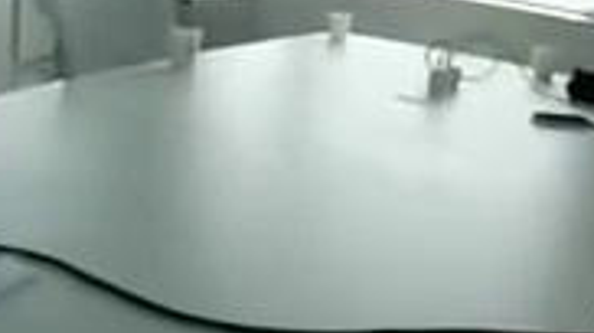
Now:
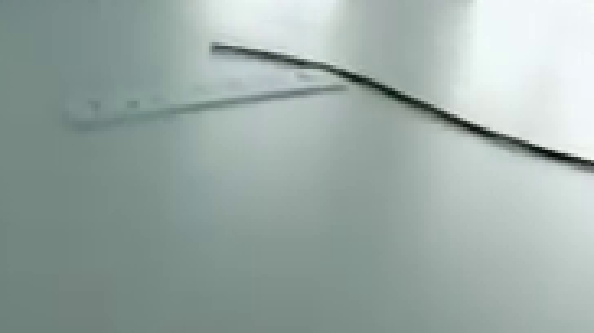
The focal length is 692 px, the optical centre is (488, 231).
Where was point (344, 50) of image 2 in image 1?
[38, 213]
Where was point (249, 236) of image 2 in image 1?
out of view
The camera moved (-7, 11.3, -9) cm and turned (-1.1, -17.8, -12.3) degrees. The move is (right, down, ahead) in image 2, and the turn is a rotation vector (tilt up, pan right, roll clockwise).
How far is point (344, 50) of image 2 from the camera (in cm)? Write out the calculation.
Match in image 1: (38, 213)
Lens distortion: too large to triangulate
Depth by eye ~ 81.7 cm
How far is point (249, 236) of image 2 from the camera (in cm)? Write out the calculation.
Match in image 1: out of view, so can't triangulate
Depth by eye ~ 40.2 cm
